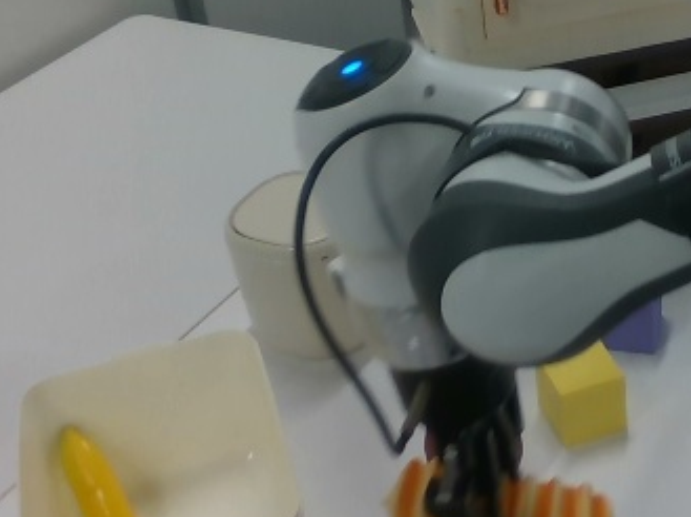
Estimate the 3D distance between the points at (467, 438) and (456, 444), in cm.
0.8
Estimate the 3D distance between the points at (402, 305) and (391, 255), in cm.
3.5
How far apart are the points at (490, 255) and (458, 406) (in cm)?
20.4
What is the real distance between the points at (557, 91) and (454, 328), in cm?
14.4
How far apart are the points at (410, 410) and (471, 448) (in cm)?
4.4
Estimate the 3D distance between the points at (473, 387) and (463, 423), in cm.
2.5
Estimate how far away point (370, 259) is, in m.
0.696
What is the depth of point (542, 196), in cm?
58.7
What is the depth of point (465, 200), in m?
0.600
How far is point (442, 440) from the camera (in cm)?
77.1
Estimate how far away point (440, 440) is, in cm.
77.2
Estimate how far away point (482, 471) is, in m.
0.796
